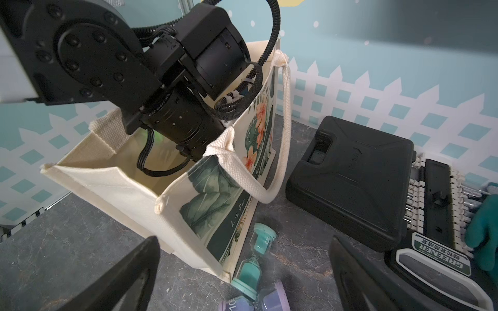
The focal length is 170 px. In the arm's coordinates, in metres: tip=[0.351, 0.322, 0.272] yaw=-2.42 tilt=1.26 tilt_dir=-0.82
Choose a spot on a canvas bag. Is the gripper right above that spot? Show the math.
Canvas bag: pixel (192, 207)
Spot straight below the gripper: (262, 308)
Gap right in the image ~ -0.054 m
Gap up in the image ~ 0.048 m
Image right, in the arm's axes = (cos(yaw), sin(yaw)) = (cos(-2.42), sin(-2.42)) = (-0.751, -0.661)
Image up, in the arm's axes = (-sin(yaw), cos(yaw)) = (0.661, -0.751)
Move = gap right * image right + gap up * image up = -0.054 * (-0.751, -0.661) + 0.048 * (0.661, -0.751) = (0.072, 0.000) m
Target = tip + move = (0.351, 0.322) + (0.072, 0.000) = (0.423, 0.322) m
Distance to move = sqrt(0.072**2 + 0.000**2) = 0.072 m
Lined up (within 0.02 m)? 0.072 >= 0.02, so no
